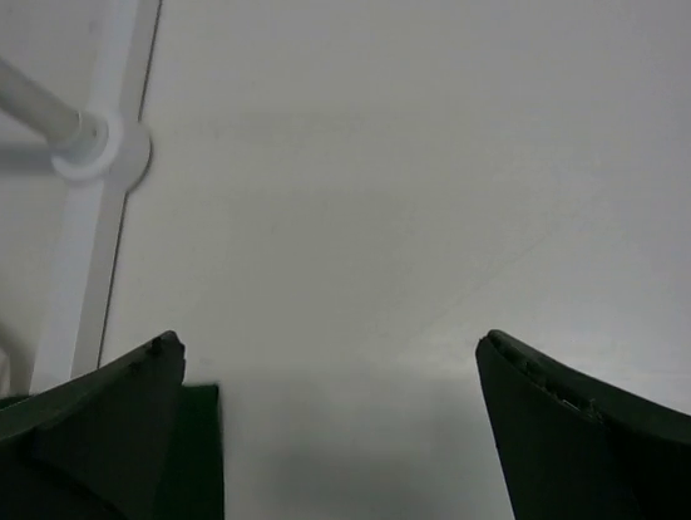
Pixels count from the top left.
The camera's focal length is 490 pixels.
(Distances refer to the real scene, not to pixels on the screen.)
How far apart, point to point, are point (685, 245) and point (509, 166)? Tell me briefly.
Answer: roughly 9.4 cm
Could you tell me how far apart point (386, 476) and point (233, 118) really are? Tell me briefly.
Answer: 23.2 cm
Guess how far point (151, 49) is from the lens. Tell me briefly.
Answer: Approximately 34.9 cm.
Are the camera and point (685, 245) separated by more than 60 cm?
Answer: no
